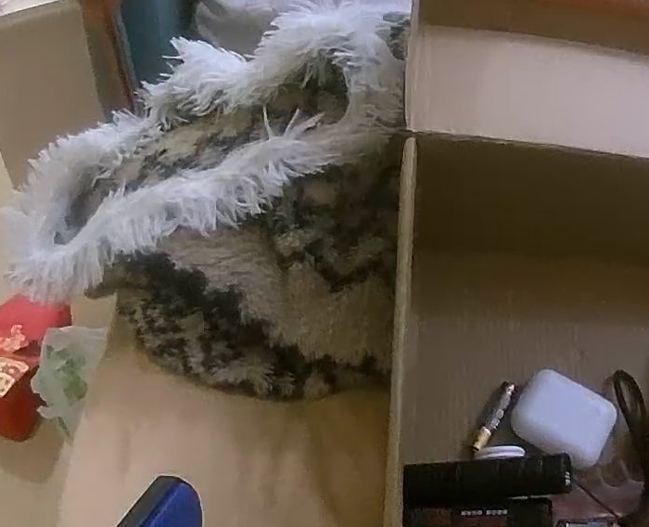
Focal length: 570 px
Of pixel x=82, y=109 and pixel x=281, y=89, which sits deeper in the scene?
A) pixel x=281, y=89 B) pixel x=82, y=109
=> B) pixel x=82, y=109
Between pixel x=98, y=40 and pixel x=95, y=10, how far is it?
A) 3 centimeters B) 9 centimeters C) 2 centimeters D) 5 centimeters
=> A) 3 centimeters
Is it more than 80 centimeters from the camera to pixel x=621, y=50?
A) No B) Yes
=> A) No
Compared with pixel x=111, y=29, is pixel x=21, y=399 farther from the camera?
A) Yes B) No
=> A) Yes
